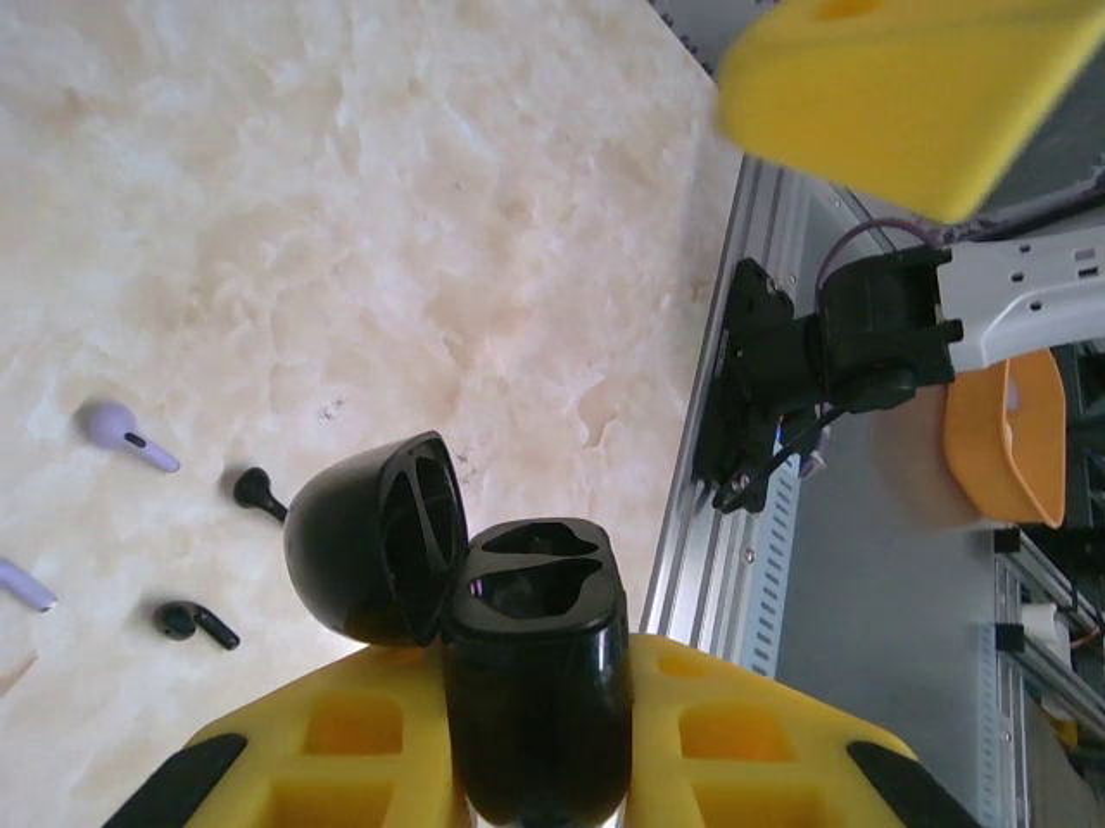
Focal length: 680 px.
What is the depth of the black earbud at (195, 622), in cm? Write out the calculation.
True span ≈ 2.7 cm
Opposite edges: (154, 615), (232, 630)
Span in pixels = √((232 − 154)² + (630 − 615)²) = 79 px
Distance = focal length × true span ÷ span in pixels = 680 × 2.7 ÷ 79 = 23.2 cm
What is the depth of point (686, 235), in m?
0.504
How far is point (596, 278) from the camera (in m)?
0.432
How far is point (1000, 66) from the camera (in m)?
0.073
